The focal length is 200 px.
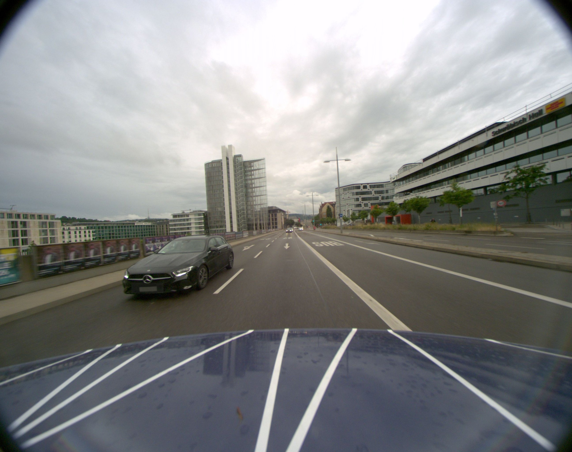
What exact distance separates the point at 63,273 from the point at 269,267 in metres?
6.42

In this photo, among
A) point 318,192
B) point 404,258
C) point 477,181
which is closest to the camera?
point 404,258

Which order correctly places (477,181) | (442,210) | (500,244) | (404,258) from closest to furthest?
(404,258)
(500,244)
(477,181)
(442,210)

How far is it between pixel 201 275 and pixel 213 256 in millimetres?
819

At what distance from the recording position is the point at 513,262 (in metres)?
6.98

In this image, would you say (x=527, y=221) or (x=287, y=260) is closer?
(x=287, y=260)

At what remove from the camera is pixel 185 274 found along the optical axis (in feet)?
15.9

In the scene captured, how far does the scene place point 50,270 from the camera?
5631mm

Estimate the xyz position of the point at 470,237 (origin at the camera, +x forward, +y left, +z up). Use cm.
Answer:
(1691, -1543, -77)

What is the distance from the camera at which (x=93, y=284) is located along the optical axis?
624cm

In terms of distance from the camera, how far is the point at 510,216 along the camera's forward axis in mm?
37442

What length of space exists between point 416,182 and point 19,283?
73531 mm

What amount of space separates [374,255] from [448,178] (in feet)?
203

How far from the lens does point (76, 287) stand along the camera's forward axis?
6027mm

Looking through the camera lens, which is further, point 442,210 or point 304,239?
point 442,210

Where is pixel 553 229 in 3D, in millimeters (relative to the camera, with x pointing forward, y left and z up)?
(20495, -27181, -98)

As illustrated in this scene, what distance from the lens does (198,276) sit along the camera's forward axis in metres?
5.19

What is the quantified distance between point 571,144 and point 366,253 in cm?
4836

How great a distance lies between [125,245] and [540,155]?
62.1m

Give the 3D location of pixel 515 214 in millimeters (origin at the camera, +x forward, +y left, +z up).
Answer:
(36512, -41529, 2492)

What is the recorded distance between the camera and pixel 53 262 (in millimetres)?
5716

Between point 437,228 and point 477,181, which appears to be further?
point 477,181

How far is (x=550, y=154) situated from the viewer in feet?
116
